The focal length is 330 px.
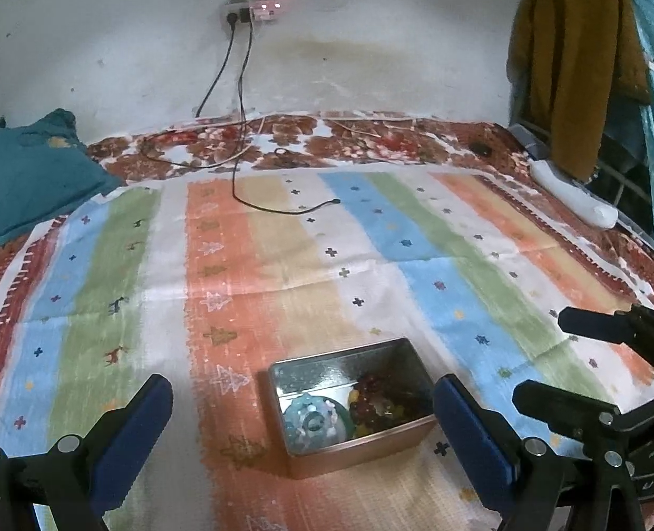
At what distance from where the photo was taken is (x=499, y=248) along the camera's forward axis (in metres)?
0.60

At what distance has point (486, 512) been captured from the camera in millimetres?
206

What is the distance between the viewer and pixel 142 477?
20.9 cm

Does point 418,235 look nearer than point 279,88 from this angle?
Yes

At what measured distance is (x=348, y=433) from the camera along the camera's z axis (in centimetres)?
28.4

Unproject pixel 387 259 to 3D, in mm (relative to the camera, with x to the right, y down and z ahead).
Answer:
(99, -10, 522)

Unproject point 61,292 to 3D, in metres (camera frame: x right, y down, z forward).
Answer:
(-0.416, 0.034, 0.384)

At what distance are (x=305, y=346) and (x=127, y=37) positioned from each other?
1.07 m

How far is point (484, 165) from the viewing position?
3.367ft

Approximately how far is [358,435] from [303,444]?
5.5 centimetres

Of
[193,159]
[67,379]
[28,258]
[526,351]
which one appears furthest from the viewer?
[193,159]

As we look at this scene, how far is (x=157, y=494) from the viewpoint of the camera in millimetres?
200

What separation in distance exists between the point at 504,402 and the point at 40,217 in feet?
3.06

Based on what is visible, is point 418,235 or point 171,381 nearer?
point 171,381

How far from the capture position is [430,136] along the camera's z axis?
3.506 feet

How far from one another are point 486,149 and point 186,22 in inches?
44.73

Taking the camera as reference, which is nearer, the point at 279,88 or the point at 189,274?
the point at 189,274

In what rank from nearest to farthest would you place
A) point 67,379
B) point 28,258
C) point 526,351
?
point 67,379 < point 526,351 < point 28,258

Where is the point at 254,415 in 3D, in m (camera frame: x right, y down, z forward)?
(-0.069, 0.146, 0.285)

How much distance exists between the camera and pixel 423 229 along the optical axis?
24.37 inches

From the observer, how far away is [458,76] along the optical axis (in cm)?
109.2

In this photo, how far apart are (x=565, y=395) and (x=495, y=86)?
1505 mm

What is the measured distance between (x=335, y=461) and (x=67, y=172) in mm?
853
